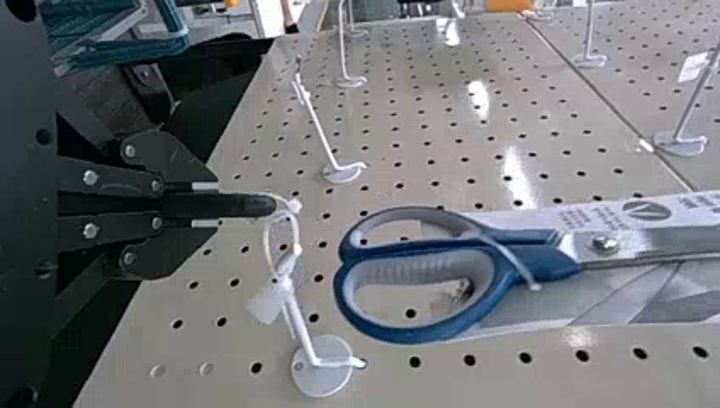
How far back from the lens is the spot at (112, 172)? Round it.
Answer: 11 centimeters
how far is the spot at (399, 75) from the spot at (308, 128) in real life
Round it.
Answer: 15 centimeters
Which one is more distant from the lens: the spot at (308, 128) or the spot at (360, 201)?
Answer: The spot at (308, 128)
i need the depth for the spot at (391, 362)
Round it.
Answer: 20 centimeters
The spot at (399, 75) is further than the spot at (501, 378) by how much? Round it.
Answer: 27 centimeters
